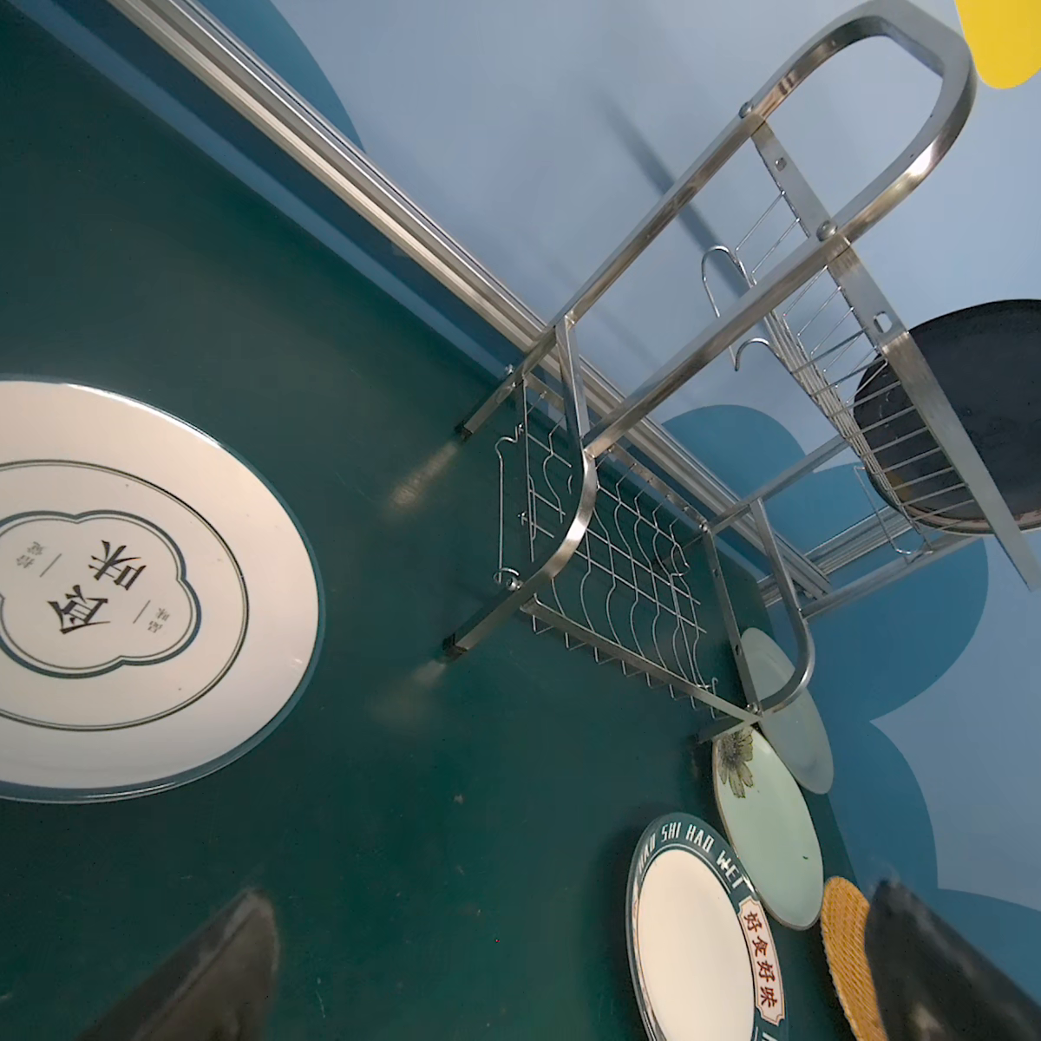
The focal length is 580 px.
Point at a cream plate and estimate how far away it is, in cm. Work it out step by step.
Position in the image: (36, 598)
Endpoints: (34, 799), (43, 382)
Apparent size = √((43 - 34)² + (799 - 382)²) = 417 px
True size ≈ 18.3 cm
Distance from the camera = focal length × true size / apparent size = 580 × 18.3 / 417 = 25.5 cm
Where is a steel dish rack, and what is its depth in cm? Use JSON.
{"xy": [585, 591], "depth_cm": 56.4}
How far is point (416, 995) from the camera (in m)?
0.30
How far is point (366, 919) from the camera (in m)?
0.29
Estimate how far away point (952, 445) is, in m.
0.31
